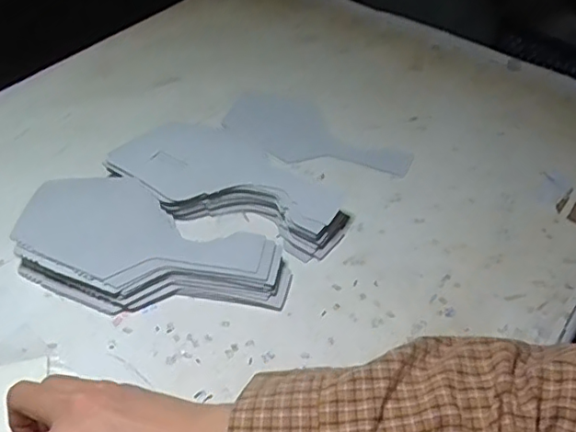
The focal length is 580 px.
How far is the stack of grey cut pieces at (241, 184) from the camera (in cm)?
51.8
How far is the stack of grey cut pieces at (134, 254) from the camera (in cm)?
46.6
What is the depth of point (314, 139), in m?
0.590
